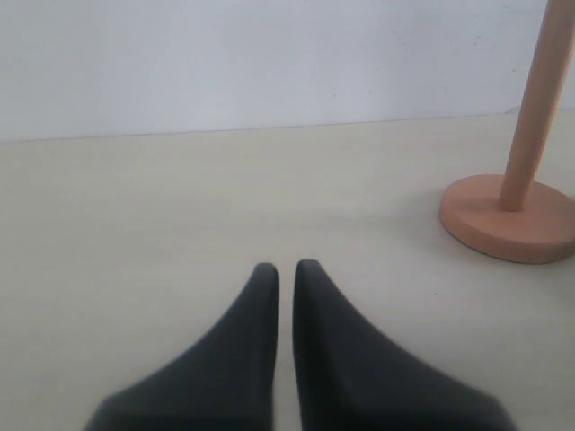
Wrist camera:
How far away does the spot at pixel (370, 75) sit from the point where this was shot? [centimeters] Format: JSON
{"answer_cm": 65.0}

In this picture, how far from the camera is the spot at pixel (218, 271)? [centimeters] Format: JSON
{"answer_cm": 40.7}

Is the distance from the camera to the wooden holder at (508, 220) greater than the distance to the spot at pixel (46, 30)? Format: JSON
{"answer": false}

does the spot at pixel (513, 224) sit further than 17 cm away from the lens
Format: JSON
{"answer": true}

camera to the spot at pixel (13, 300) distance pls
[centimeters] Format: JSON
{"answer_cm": 38.9}

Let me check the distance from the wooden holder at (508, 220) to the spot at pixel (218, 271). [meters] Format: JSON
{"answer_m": 0.275}

